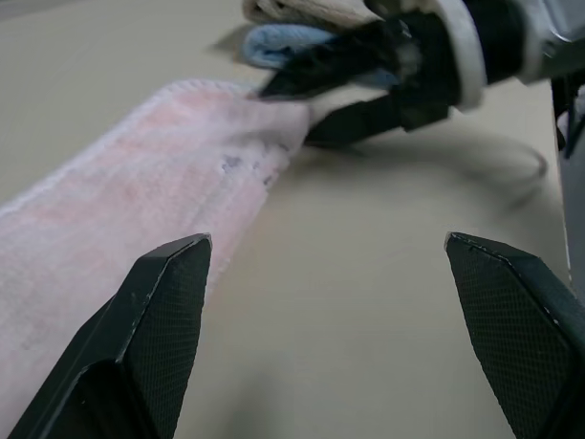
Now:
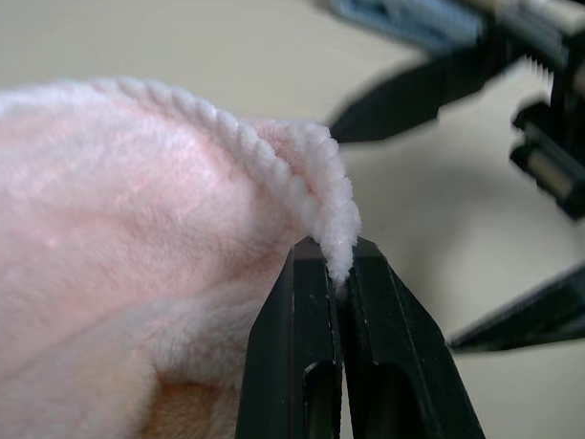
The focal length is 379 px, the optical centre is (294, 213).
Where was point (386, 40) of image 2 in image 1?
hidden
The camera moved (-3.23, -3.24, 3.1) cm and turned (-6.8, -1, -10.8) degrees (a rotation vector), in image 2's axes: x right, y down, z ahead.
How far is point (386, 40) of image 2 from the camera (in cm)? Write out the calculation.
Same point in image 1: hidden, so can't triangulate
Depth ≈ 31.7 cm
